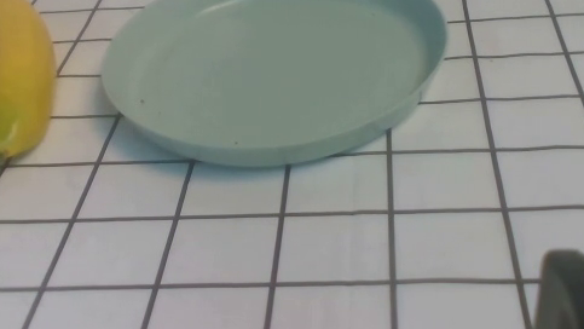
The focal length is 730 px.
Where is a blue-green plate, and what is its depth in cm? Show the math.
Location: (277, 64)
Endpoints: (101, 79), (444, 51)
Apparent size = sqrt((444 - 101)^2 + (79 - 51)^2) = 344 px
True size: about 18.4 cm
Distance = focal length * true size / apparent size = 730 * 18.4 / 344 = 39.0 cm
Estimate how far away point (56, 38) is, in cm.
47.0
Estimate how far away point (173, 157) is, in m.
0.367
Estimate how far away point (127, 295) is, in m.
0.301
